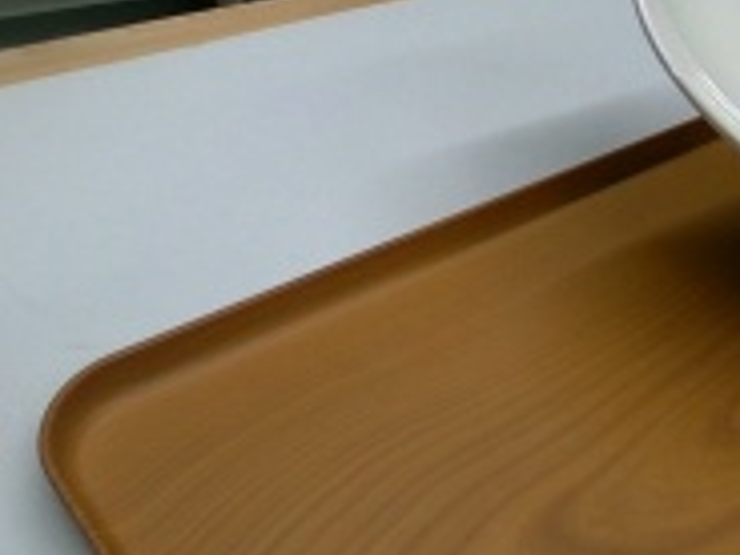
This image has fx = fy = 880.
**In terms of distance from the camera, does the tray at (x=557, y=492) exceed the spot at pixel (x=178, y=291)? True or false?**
false

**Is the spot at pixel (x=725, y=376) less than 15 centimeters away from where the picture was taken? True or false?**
false

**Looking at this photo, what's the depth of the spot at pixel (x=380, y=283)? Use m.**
0.315 meters

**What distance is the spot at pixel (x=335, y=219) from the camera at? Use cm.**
35.6 centimeters

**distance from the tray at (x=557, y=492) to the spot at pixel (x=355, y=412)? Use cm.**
6.2 centimeters

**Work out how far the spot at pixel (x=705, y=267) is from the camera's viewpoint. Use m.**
0.341 meters

